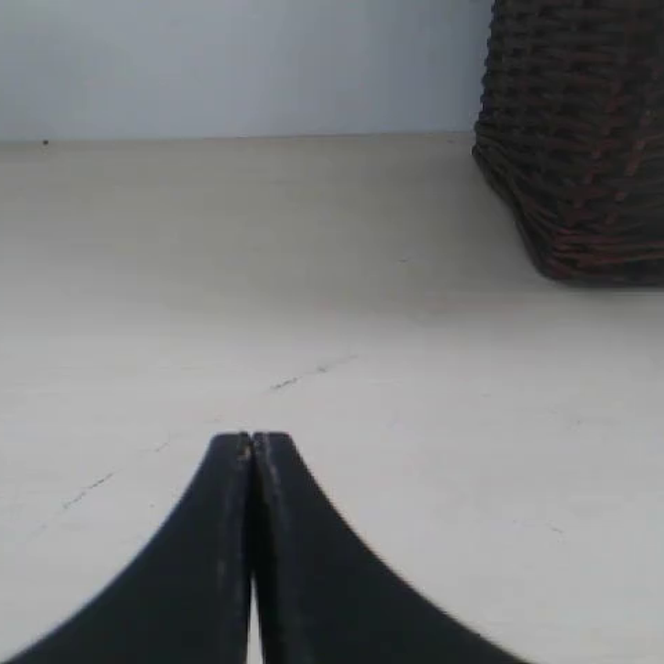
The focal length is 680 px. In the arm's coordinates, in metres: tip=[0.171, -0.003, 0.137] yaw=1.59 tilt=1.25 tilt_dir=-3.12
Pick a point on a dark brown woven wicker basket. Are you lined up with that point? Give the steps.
Dark brown woven wicker basket: pixel (592, 152)
Where the gripper would land if lowered straight down: below the image
Error right in the image ~ 0.199 m
Error up in the image ~ 0.291 m
Image right, in the arm's axes = (cos(yaw), sin(yaw)) = (cos(1.59), sin(1.59)) = (-0.019, 1.000)
Image up, in the arm's axes = (-sin(yaw), cos(yaw)) = (-1.000, -0.019)
Move = error right * image right + error up * image up = 0.199 * (-0.019, 1.000) + 0.291 * (-1.000, -0.019) = (-0.295, 0.193) m
Target = tip + move = (0.171, -0.003) + (-0.295, 0.193) = (-0.124, 0.190) m
Distance to move = sqrt((-0.295)**2 + 0.193**2) = 0.353 m
Lined up (within 0.02 m)? 0.353 >= 0.02, so no
